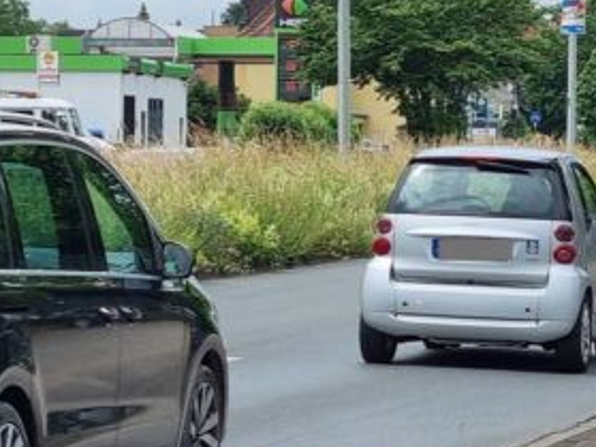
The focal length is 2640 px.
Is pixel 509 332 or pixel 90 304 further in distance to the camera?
pixel 509 332

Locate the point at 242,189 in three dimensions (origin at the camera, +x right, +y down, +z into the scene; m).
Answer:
(-0.71, -0.44, 34.04)

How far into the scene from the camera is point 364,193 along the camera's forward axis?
37752 millimetres

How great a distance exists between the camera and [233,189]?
112ft

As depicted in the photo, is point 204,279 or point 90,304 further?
point 204,279

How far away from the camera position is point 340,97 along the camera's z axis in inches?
1683

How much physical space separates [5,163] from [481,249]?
9.35 m

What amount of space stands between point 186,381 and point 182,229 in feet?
65.1

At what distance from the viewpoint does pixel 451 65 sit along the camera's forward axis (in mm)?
79221

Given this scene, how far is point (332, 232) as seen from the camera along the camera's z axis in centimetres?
3555

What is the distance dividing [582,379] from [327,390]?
84.0 inches

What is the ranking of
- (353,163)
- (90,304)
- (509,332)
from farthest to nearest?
1. (353,163)
2. (509,332)
3. (90,304)

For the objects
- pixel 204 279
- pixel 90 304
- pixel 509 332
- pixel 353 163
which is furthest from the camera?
pixel 353 163

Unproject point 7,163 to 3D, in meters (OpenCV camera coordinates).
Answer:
(-1.09, -0.22, 9.84)

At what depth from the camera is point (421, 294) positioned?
745 inches

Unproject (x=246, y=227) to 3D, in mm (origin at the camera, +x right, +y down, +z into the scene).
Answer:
(-627, 52, 32378)

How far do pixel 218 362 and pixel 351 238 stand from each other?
80.7 ft

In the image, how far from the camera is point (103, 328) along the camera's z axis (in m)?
10.2

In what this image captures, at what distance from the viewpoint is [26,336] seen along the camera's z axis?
942cm

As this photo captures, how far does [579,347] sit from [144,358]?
8723 millimetres

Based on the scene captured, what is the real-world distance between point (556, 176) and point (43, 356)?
1002 centimetres

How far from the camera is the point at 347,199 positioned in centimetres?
3689

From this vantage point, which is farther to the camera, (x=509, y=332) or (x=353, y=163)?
(x=353, y=163)
